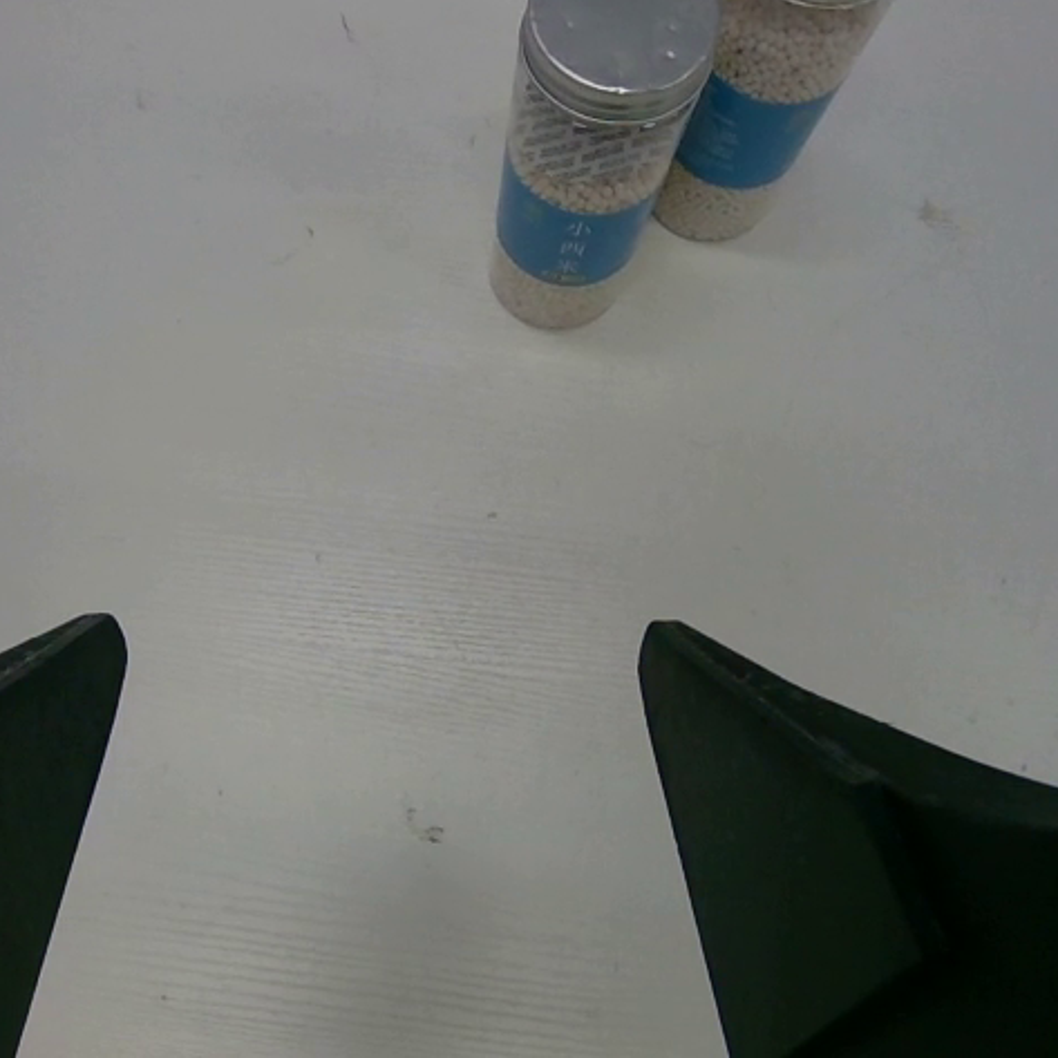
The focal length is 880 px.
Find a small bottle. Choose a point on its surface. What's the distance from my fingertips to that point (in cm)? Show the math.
Where the fingertips would meet: at (380, 637), depth ≈ 14.9 cm
Small bottle: at (613, 61), depth ≈ 24.2 cm
Ahead = object depth - fingertip depth = 24.2 - 14.9 = 9.3 cm
Right of the fingertips ≈ 6.2 cm
Down from the fingertips ≈ -15.0 cm
Straight-line distance = √(ahead² + right² + down²) = √(9.3² + 6.2² + (-15.0)²) = 18.7 cm
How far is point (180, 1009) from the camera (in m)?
0.319
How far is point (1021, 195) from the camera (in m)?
0.393
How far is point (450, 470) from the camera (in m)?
0.367
